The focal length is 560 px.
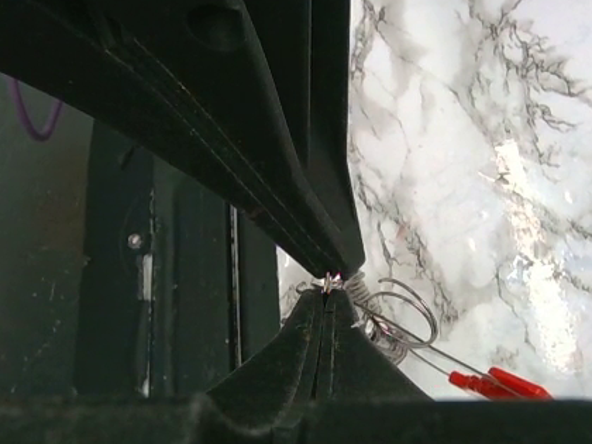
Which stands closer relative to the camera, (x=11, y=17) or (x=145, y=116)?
(x=11, y=17)

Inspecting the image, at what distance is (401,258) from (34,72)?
0.988 ft

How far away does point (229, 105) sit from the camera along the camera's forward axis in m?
0.10

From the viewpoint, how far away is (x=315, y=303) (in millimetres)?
131

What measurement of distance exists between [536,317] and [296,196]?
0.26 metres

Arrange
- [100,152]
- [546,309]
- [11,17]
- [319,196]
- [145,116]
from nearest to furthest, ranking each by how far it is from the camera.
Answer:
[11,17] < [145,116] < [319,196] < [546,309] < [100,152]

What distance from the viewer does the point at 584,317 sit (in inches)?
12.33

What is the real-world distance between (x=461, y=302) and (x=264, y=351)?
0.876 feet

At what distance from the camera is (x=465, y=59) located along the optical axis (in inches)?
15.89

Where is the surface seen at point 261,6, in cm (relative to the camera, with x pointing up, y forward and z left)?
(4.5, 11.6, 0.7)

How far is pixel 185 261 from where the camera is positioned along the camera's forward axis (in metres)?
0.42

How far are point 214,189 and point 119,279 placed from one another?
0.34m

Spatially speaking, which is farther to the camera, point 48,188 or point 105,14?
point 48,188

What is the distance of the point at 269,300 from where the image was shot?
39.0 cm

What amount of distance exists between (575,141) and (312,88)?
282 millimetres

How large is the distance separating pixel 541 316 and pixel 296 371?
0.28 meters

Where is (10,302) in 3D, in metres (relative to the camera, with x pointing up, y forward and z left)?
(-0.065, 0.464, 0.228)

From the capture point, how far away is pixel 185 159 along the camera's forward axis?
0.11 metres

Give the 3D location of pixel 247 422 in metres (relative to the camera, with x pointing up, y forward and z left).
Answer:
(-0.024, 0.068, 0.006)

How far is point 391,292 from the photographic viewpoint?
14.19 inches

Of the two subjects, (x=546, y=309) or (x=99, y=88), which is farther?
(x=546, y=309)

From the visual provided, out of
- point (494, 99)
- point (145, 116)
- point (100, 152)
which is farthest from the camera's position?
point (100, 152)

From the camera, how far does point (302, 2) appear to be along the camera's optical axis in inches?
4.53
